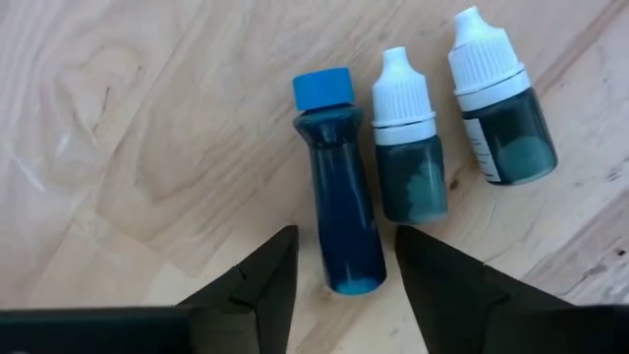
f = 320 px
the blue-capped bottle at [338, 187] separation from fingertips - 2.8 centimetres
